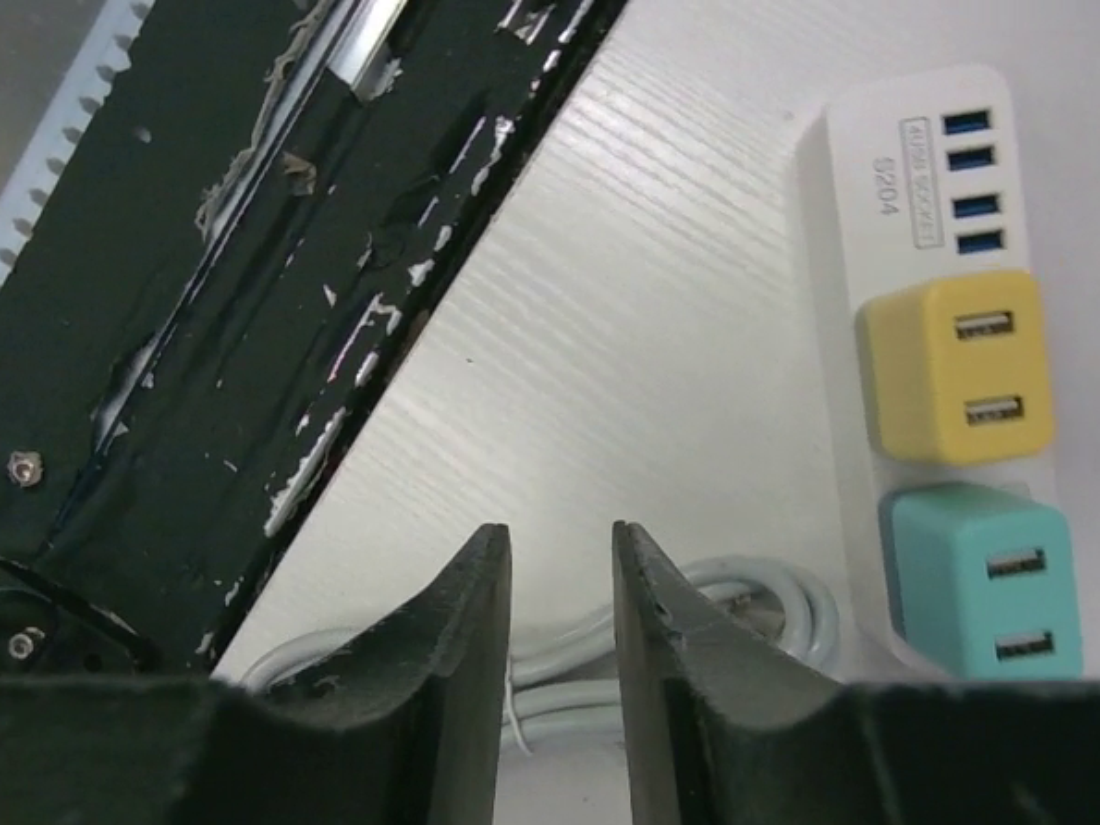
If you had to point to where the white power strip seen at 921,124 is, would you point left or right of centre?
right

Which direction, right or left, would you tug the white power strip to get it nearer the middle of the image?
left

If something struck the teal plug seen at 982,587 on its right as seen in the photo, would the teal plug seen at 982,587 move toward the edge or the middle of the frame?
the middle

